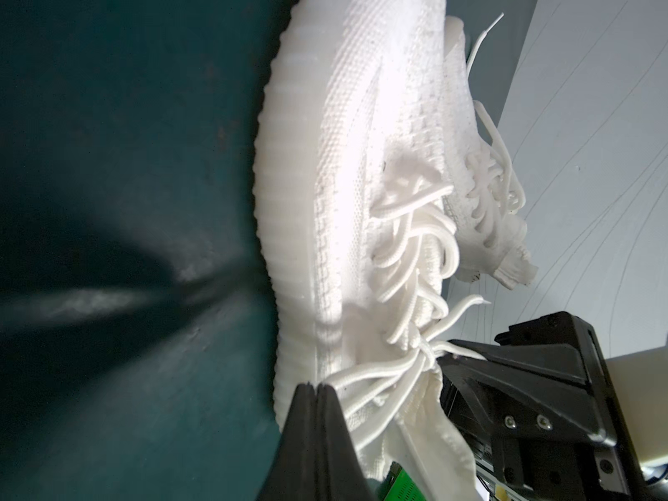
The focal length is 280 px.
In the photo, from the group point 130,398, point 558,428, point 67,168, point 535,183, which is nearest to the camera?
point 67,168

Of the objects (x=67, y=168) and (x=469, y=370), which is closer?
(x=67, y=168)

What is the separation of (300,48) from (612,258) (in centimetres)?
73.9

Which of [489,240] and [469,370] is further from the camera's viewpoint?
[489,240]

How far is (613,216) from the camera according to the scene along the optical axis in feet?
1.882

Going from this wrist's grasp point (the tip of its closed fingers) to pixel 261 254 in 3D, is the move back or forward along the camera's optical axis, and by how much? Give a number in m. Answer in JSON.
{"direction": "forward", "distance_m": 0.020}

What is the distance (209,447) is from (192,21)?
15.2 centimetres

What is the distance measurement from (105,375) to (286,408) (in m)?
0.086

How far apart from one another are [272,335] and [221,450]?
0.184 feet

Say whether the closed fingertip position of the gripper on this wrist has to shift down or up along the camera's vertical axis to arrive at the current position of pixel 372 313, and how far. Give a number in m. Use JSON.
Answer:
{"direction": "up", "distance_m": 0.022}

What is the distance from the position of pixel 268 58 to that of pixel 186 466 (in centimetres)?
15.5

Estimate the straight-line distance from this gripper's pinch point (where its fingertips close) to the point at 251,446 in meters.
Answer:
0.088

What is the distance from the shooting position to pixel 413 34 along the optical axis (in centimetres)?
10.0

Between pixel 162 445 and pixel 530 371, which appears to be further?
pixel 530 371

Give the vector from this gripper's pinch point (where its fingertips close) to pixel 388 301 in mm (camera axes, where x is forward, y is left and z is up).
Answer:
(29, -30, 27)

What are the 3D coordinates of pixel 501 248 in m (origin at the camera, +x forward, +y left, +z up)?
(0.232, -0.132, 0.002)

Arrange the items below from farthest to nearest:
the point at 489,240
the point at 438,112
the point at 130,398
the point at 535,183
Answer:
the point at 535,183 → the point at 489,240 → the point at 438,112 → the point at 130,398

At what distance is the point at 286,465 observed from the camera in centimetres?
6.3

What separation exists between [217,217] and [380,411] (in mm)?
107

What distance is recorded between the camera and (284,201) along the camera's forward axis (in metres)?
0.095

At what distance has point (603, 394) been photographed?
16.6cm

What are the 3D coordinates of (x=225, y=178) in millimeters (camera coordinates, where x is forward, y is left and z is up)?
(92, 37, 23)

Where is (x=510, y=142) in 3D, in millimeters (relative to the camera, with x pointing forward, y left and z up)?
(647, -391, 226)

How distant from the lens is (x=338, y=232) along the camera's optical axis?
0.101m

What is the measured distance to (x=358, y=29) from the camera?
82 mm

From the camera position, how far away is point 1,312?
56 mm

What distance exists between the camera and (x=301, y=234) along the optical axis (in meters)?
0.098
